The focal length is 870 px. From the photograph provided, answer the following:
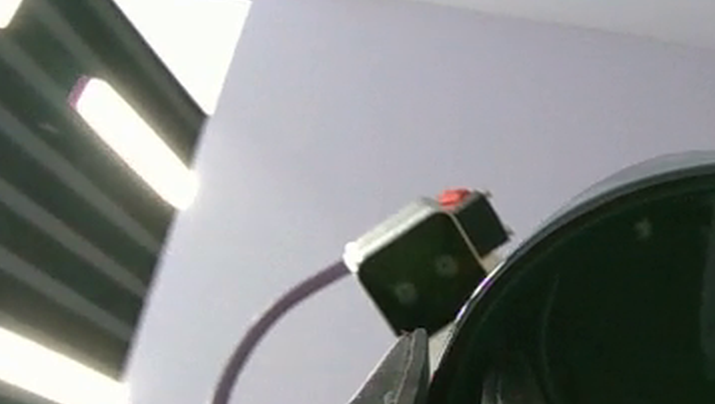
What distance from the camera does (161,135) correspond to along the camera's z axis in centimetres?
309.8

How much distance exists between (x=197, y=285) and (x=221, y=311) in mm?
42

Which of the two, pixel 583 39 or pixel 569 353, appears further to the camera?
pixel 583 39

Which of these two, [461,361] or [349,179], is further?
[349,179]

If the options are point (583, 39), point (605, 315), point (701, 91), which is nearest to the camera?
point (605, 315)

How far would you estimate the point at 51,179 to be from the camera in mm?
2832

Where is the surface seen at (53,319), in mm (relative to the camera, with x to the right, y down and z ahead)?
(-975, 386, 2994)

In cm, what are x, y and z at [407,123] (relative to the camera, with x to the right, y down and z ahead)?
(5.7, -8.6, 96.1)

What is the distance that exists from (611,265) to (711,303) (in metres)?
0.023

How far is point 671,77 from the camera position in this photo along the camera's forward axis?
894 millimetres

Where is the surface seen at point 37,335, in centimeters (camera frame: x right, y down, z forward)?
(-101.7, 43.4, 297.0)

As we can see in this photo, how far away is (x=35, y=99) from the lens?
2692 mm

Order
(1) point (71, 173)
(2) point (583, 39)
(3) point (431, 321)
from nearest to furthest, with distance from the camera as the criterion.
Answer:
(3) point (431, 321)
(2) point (583, 39)
(1) point (71, 173)

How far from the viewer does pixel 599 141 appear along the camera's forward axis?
0.892m

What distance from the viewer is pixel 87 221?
118.13 inches

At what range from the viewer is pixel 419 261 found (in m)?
0.327

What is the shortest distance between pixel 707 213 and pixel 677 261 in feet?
0.039

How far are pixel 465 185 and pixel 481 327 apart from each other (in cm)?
79.4

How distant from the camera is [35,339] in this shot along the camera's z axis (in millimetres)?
2950

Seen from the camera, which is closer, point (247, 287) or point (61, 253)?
point (247, 287)

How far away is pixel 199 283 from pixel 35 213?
2008mm

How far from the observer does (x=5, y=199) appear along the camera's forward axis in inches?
106.38

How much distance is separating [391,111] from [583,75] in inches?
8.42
